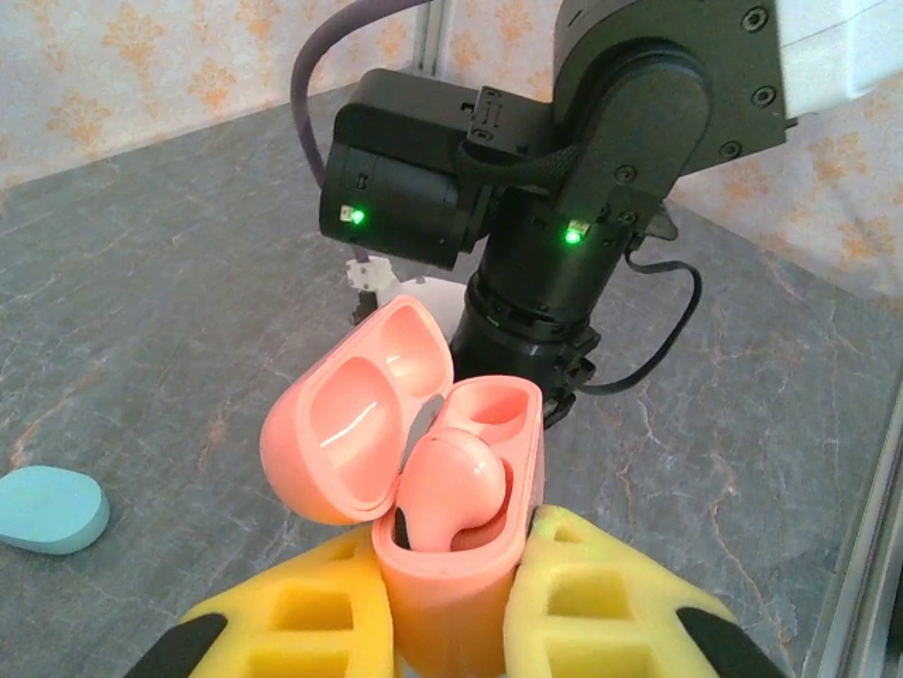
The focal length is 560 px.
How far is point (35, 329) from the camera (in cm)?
39.8
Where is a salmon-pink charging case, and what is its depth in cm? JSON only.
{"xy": [333, 437], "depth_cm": 7.8}
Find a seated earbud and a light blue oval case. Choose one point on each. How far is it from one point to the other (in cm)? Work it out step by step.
Seated earbud: at (453, 488), depth: about 7.3 cm
Light blue oval case: at (54, 509), depth: about 29.3 cm
Gap across the image: about 22.1 cm
Depth gap = 29.3 - 7.3 = 22.0 cm
Distance = sqrt(gap across the image^2 + depth gap^2) = sqrt(22.1^2 + 22.0^2) = 31.2 cm
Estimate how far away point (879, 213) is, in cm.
58.0
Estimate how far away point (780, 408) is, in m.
0.46
